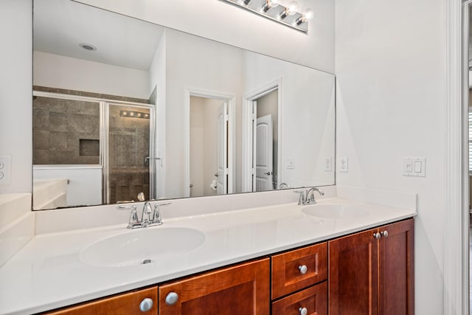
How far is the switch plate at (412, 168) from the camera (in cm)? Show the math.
Endpoints: (402, 167), (425, 167)
Physical span ≈ 13.3 cm
Apparent span = 425 − 402 = 23 px
Focal length ≈ 230 px
Depth = focal length × physical span ÷ apparent span = 230 × 13.3 ÷ 23 = 133.0 cm
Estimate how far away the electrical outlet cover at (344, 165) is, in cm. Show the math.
Endpoints: (343, 156), (343, 172)
Physical span ≈ 11.8 cm
Apparent span = 172 − 156 = 16 px
Depth = focal length × physical span ÷ apparent span = 230 × 11.8 ÷ 16 = 169.6 cm
